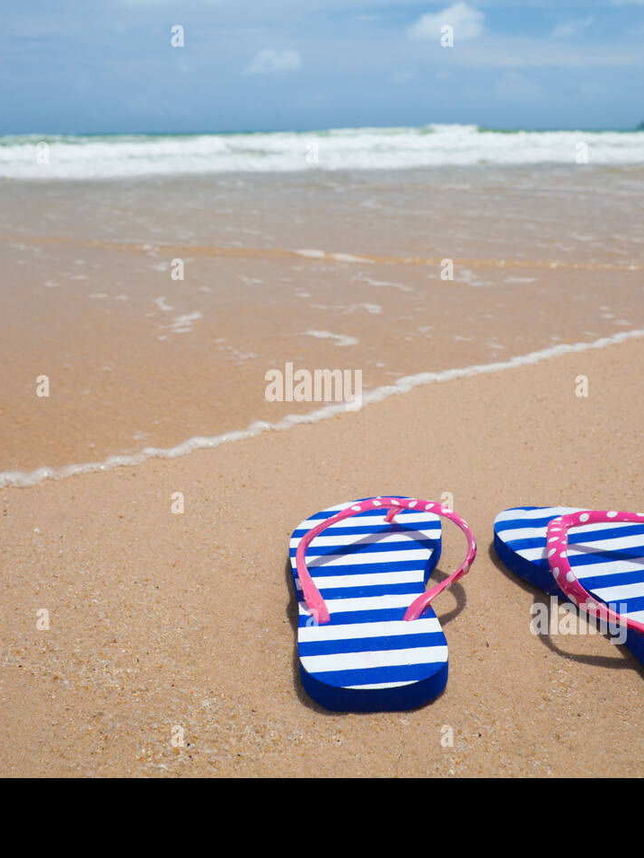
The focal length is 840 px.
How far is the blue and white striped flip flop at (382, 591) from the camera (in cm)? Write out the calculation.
Edges: (382, 496), (382, 711)
Physical span ≈ 12.0 cm
Span in the image = 711 - 496 = 215 px
Depth = focal length · physical span / span in the image = 840 · 12.0 / 215 = 46.9 cm
